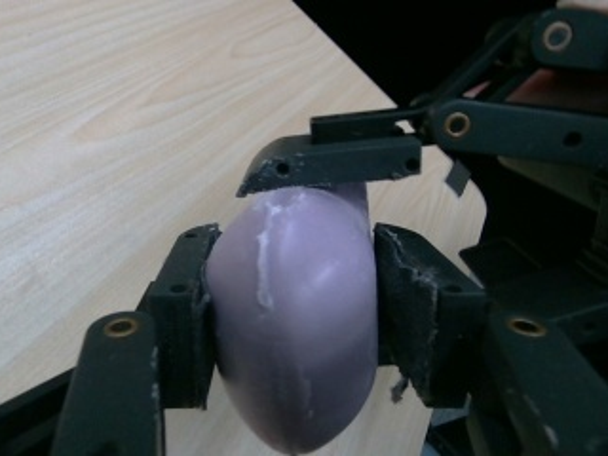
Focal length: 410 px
estimated 3D distance, pixel 187,225 to pixel 19,86 ... 11.3 centimeters
estimated 3D distance, pixel 540,348 to pixel 217,392 ... 15.9 centimeters
estimated 3D distance, pixel 206,246 to pixel 453,341 ... 5.3 centimeters
farthest of pixel 217,392 and pixel 206,246 ... pixel 217,392
